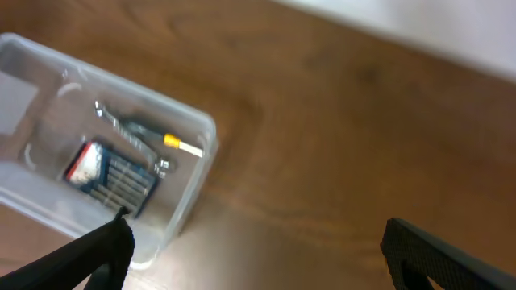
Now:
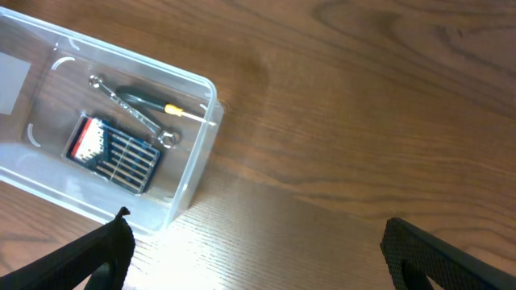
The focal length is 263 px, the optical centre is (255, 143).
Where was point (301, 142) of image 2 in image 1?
[290, 178]
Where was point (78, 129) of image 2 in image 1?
[77, 152]
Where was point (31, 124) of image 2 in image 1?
[29, 145]
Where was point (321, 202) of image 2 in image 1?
[306, 236]
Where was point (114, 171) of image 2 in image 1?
[108, 196]
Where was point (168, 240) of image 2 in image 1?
[155, 267]
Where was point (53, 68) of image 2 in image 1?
[59, 94]
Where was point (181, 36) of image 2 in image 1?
[184, 73]
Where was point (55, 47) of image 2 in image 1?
[63, 75]
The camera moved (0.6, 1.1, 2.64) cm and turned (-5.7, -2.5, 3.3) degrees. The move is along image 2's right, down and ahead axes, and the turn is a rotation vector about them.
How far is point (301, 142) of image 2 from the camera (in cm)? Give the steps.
In image 1: (290, 178)
Lens distortion: small
Without the rotation = (290, 178) rotated by (5.7, 2.5, -3.3) degrees = (303, 149)
Disparity in y = 149 - 142 = 7 px, too small to triangulate
Depth: about 36.3 cm
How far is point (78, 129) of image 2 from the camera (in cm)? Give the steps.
In image 1: (77, 152)
Lens distortion: small
Without the rotation = (77, 152) rotated by (5.7, 2.5, -3.3) degrees = (93, 136)
Disparity in x = 93 - 78 = 15 px
Pixels from centre = 93 - 255 = -162 px
Depth = (focal length * move right - pixels from centre * move ahead) / disparity = (263 * 0.6 - (-162) * 2.64) / 15 = (157.8 - (-427.68)) / 15 = 585.48 / 15 = 39.0 cm
